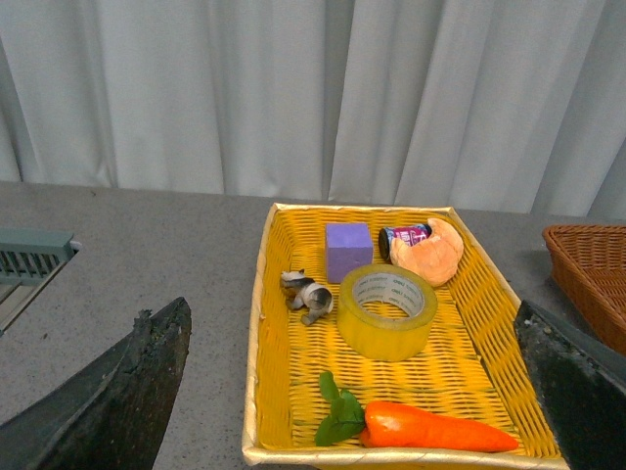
Which side of the tape is its near side to the gripper, right or left, as the camera sees it?
[1] left
[2] right
1
Would a person facing the camera need to reach to their left to get the yellow basket located at (468, 374)?
[1] yes
[2] no
1
Is 'go left' good advice for getting the gripper to the tape, judging by the camera view?
[1] no
[2] yes
1
Which half of the picture (left or right) would you mask so that the part of the yellow basket located at (468, 374) disappears?
[1] right
[2] left
1
